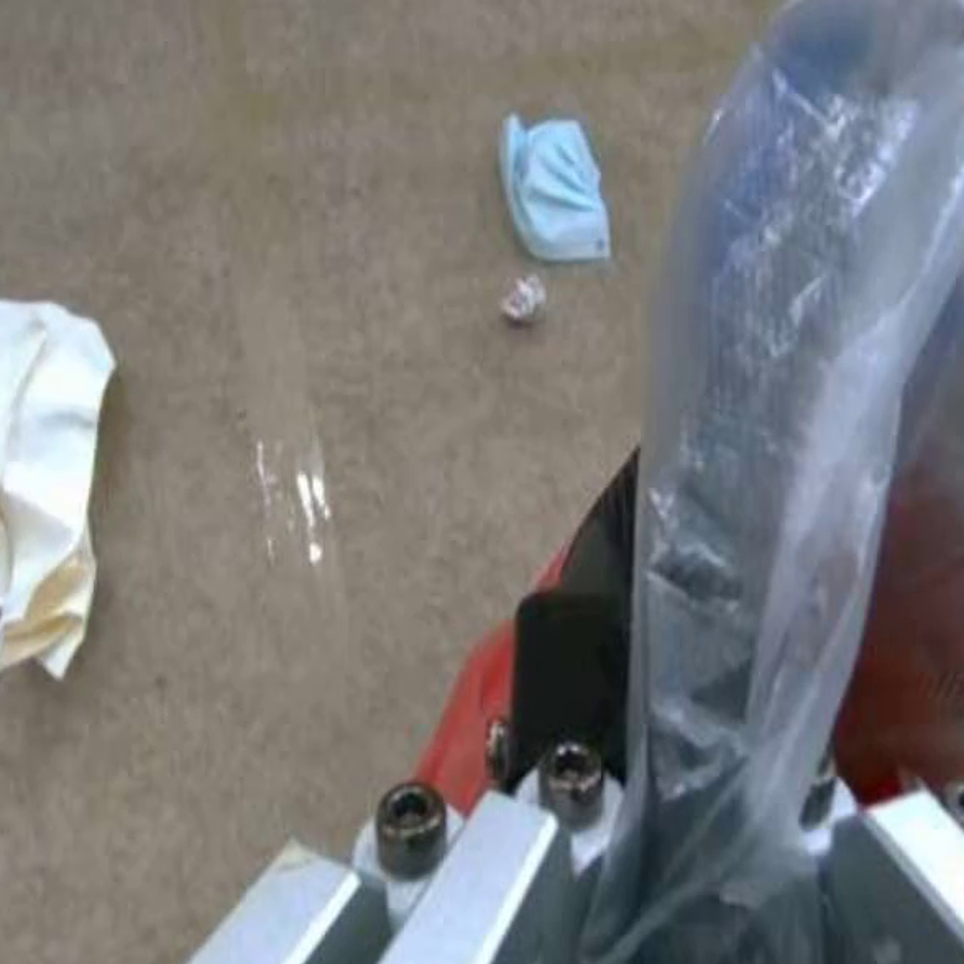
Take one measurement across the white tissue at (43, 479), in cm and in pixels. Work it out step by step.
Real span: about 20.5 cm
Opposite edges: (24, 303), (64, 670)
Span in pixels = sqrt((64 - 24)^2 + (670 - 303)^2) = 369 px
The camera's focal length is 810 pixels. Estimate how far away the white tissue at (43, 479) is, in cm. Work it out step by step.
Depth = focal length * real span / span in pixels = 810 * 20.5 / 369 = 45.0 cm
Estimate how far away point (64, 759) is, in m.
0.43
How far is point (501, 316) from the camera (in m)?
0.61
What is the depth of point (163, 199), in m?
0.61
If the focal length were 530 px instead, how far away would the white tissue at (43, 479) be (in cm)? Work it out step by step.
Depth = focal length * real span / span in pixels = 530 * 20.5 / 369 = 29.4 cm
